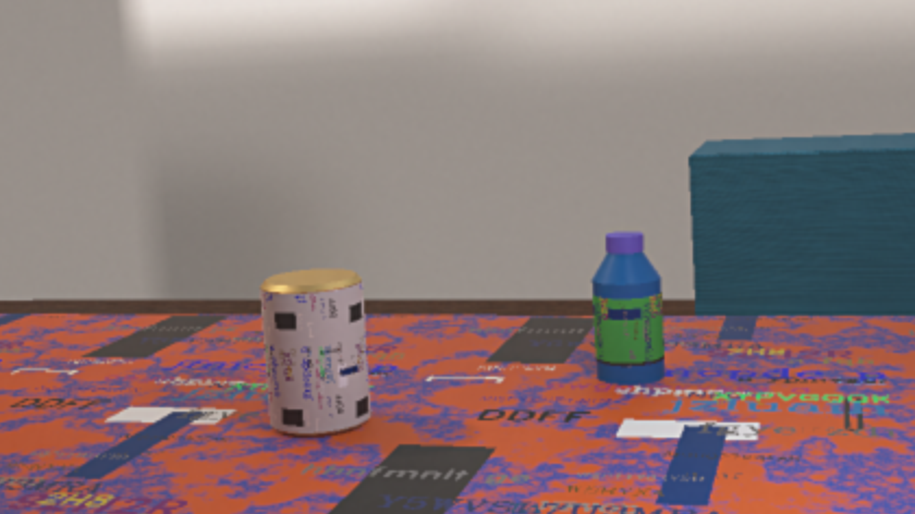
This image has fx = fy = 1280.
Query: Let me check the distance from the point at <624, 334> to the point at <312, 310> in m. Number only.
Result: 0.252
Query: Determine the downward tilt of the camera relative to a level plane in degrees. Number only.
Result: 9
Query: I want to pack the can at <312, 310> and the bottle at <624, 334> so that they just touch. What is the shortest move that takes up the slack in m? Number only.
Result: 0.189
